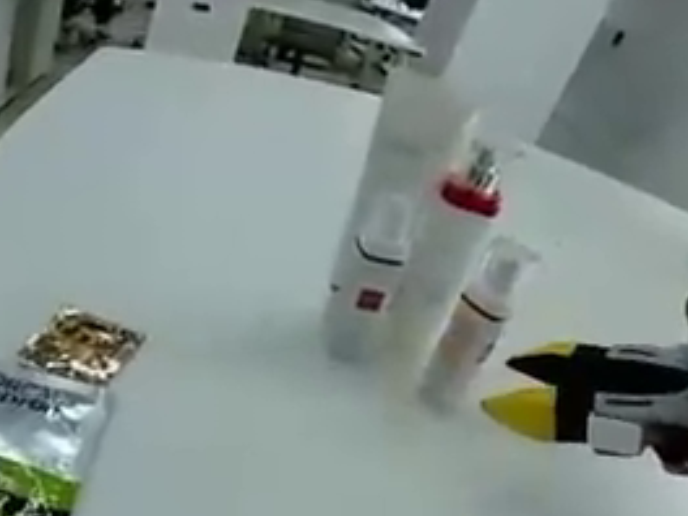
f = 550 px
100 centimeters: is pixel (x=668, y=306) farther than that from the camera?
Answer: Nope
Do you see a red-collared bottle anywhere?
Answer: Yep
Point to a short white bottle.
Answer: (x=368, y=282)
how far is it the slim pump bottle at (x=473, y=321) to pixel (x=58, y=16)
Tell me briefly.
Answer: Approximately 340.9 centimeters.
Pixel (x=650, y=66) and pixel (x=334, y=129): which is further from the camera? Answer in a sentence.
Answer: Pixel (x=650, y=66) is further.
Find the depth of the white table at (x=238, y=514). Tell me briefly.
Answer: About 24.2 centimeters.
